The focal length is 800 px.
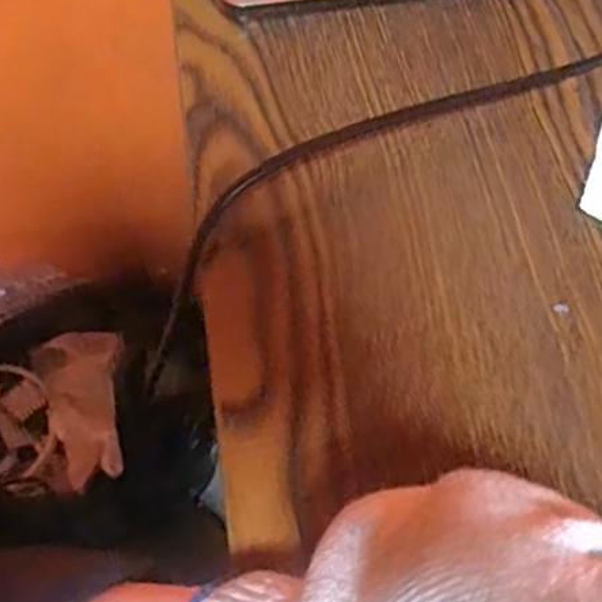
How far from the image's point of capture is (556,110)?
1.054 feet

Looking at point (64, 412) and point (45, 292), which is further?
point (45, 292)

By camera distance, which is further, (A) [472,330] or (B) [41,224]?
(B) [41,224]

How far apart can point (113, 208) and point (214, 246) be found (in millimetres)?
737

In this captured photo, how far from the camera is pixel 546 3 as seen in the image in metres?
0.339

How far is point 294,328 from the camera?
0.869 feet

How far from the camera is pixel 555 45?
1.091 feet

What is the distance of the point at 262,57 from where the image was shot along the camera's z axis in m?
0.315

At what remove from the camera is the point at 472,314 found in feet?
0.915

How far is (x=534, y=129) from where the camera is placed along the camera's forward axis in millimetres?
317

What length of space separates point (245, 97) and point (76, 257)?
2.589 ft

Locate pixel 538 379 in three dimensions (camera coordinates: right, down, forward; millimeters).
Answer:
(79, 26, 271)

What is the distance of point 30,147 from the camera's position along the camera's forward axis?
2.869ft

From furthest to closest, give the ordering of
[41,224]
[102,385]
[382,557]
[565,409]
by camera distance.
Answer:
1. [41,224]
2. [102,385]
3. [565,409]
4. [382,557]

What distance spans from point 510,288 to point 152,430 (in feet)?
1.468

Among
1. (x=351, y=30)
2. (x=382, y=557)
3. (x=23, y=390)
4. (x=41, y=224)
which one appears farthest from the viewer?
(x=41, y=224)

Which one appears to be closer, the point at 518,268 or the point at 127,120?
the point at 518,268

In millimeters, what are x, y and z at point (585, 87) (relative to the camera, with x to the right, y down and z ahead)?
(117, -88, 328)

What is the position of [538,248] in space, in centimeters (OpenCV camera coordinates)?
(8.6, -1.9, 29.2)

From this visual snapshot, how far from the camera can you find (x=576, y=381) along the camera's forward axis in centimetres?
27.0

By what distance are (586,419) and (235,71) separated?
18.4cm

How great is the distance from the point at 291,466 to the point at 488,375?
7.3 cm

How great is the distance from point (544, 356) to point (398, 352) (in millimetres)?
50
